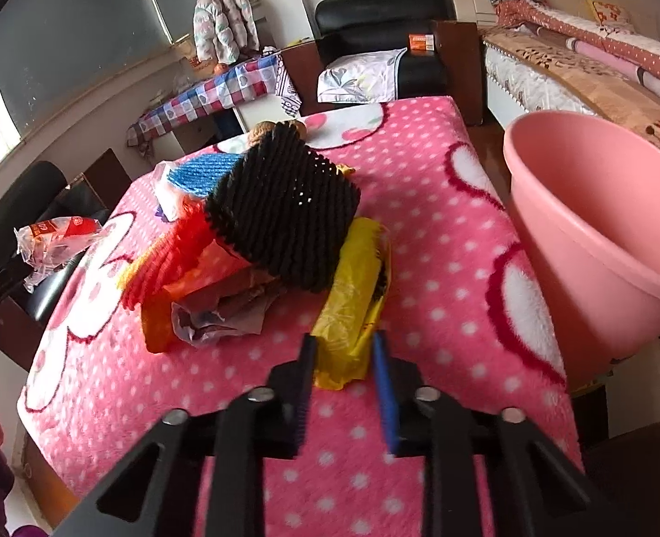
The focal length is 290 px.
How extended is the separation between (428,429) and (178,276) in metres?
0.142

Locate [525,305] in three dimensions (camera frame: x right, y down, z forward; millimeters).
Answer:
(93, 18, 113)

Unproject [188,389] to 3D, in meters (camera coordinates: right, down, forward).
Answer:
(-0.085, 0.072, 0.146)

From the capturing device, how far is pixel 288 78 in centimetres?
117.1

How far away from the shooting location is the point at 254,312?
161mm

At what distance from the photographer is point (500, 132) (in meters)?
1.077

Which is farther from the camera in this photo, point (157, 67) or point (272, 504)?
point (157, 67)

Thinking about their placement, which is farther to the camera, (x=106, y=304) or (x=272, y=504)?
(x=106, y=304)

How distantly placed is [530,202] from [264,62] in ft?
4.839

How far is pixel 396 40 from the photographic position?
3.900 ft

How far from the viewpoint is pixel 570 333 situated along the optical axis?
0.147 m

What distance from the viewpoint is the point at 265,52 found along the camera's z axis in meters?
1.233

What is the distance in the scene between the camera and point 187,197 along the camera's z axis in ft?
0.763

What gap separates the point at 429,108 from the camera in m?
0.276

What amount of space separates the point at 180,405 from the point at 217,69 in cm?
171.6

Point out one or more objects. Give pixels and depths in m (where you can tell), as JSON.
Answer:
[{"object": "pink plastic basin", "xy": [622, 220]}, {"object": "yellow wrapper", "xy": [356, 299], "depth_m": 0.130}]

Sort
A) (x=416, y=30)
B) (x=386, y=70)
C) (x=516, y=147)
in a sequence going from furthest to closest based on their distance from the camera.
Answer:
(x=416, y=30) → (x=386, y=70) → (x=516, y=147)

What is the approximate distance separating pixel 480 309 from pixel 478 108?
1.372 meters
